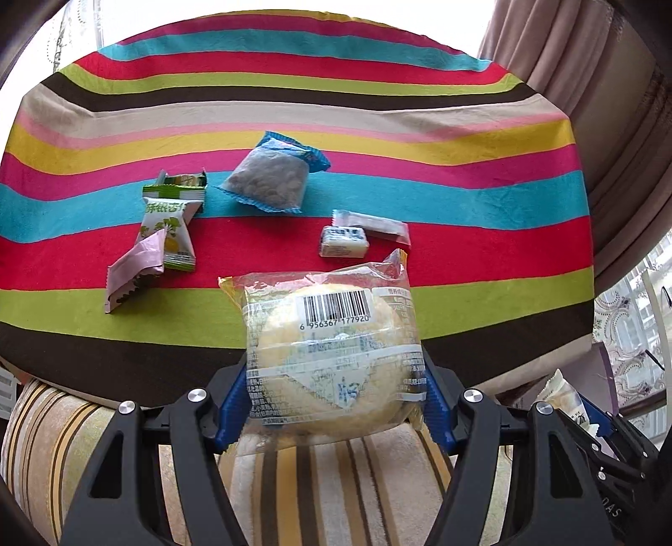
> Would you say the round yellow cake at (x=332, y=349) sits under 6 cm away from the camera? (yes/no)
No
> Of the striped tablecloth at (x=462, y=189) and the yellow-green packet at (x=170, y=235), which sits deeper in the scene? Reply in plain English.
Between the striped tablecloth at (x=462, y=189) and the yellow-green packet at (x=170, y=235), the object deeper in the scene is the striped tablecloth.
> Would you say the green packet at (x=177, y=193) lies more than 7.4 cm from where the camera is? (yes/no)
Yes
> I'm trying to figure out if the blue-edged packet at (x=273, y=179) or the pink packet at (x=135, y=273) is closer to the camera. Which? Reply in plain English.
Comparing the blue-edged packet at (x=273, y=179) with the pink packet at (x=135, y=273), the nearer to the camera is the pink packet.
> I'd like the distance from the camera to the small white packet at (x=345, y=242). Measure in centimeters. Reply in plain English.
The small white packet at (x=345, y=242) has a depth from the camera of 19.1 cm.
